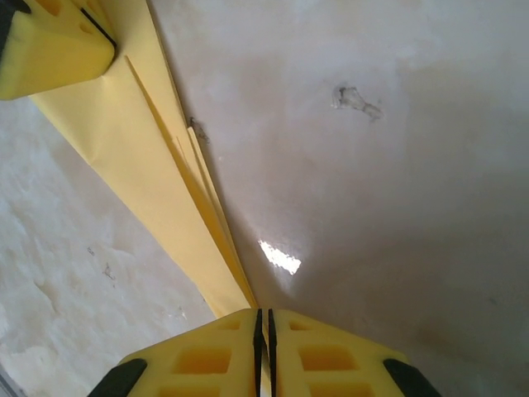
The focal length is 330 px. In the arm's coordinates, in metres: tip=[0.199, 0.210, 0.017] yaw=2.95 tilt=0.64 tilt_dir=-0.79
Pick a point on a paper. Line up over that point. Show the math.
Paper: at (121, 119)
Spot straight below the gripper: (282, 312)
Offset right in the picture ≈ -0.067 m
Offset up in the picture ≈ 0.063 m
Picture right, in the arm's axes = (cos(yaw), sin(yaw)) = (cos(2.95), sin(2.95)) = (-0.982, 0.190)
Picture up, in the arm's axes = (-sin(yaw), cos(yaw)) = (-0.190, -0.982)
Move = offset right × picture right + offset up × picture up = -0.067 × (-0.982, 0.190) + 0.063 × (-0.190, -0.982) = (0.054, -0.075) m
Goal = tip + move = (0.199, 0.210) + (0.054, -0.075) = (0.253, 0.135) m
Length of the move = √(0.054² + (-0.075)²) = 0.092 m
Lined up already (within 0.02 m)? 0.092 ≥ 0.02, so no
